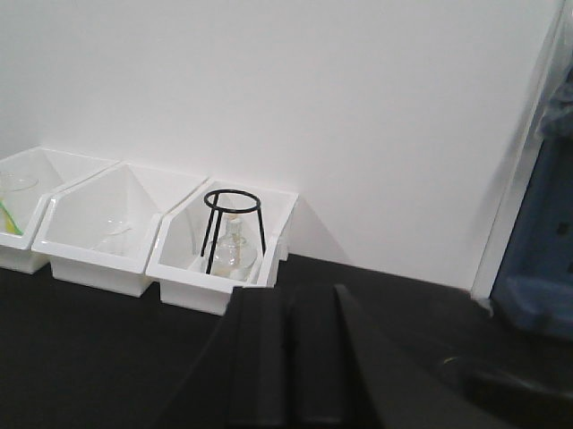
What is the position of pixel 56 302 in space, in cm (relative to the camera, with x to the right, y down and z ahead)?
(-29.3, 13.4, 57.2)

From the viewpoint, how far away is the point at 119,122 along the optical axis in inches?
29.64

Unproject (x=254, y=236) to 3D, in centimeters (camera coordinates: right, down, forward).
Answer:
(-4.6, 5.7, 66.8)

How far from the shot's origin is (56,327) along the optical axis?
52.9cm

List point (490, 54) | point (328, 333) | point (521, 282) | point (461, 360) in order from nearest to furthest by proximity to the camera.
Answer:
point (328, 333) < point (461, 360) < point (490, 54) < point (521, 282)

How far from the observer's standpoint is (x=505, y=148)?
0.664m

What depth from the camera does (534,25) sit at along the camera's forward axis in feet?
1.995

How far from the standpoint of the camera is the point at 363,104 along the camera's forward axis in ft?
2.217

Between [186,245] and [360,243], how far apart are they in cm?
28.8

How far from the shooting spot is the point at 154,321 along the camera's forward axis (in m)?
0.561

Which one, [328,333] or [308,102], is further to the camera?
[308,102]

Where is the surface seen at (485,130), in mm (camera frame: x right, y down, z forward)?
(297, -102, 660)

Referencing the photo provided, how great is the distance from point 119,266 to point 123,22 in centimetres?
38.7

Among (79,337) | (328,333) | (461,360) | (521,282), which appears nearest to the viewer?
(328,333)

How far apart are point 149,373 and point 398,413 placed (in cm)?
47.5

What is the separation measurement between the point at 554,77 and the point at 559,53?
3.2cm

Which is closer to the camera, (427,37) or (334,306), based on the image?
(334,306)

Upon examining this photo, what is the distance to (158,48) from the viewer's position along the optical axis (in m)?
0.699

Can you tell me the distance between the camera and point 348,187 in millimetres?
722

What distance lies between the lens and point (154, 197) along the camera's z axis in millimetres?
774

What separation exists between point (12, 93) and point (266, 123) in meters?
0.445

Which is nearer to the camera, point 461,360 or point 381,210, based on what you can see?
point 461,360

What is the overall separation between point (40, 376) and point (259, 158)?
1.397 ft
